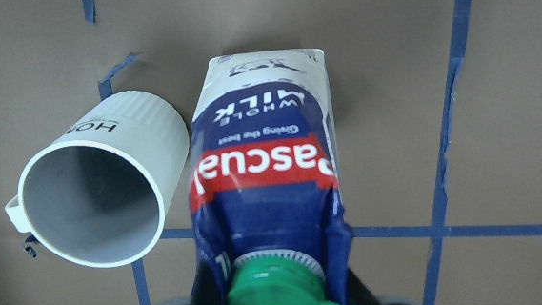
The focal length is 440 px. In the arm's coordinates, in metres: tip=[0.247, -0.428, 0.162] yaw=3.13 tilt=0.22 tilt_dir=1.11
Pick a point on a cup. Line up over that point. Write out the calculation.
Cup: pixel (94, 196)
Going straight down, the gripper lands at: (277, 124)
Gap right in the picture ≈ -0.128 m
Gap up in the picture ≈ -0.042 m
Picture right, in the arm's axes = (cos(yaw), sin(yaw)) = (cos(3.13), sin(3.13)) = (-1.000, 0.012)
Picture up, in the arm's axes = (-sin(yaw), cos(yaw)) = (-0.012, -1.000)
Move = gap right × picture right + gap up × picture up = -0.128 × (-1.000, 0.012) + (-0.042) × (-0.012, -1.000) = (0.129, 0.040) m
Target = tip + move = (0.247, -0.428) + (0.129, 0.040) = (0.376, -0.388) m
Distance to move = √(0.129² + 0.040²) = 0.135 m
Lined up before moving (within 0.02 m)? 0.135 ≥ 0.02, so no
